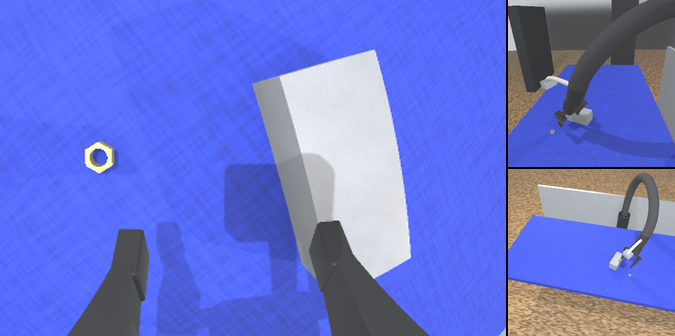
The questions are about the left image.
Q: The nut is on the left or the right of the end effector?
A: Left.
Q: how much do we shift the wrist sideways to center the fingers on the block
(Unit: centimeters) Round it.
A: 5 centimetres to the right.
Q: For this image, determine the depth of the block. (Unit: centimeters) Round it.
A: About 13 centimetres.
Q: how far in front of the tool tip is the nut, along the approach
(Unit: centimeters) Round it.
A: About 4 centimetres.
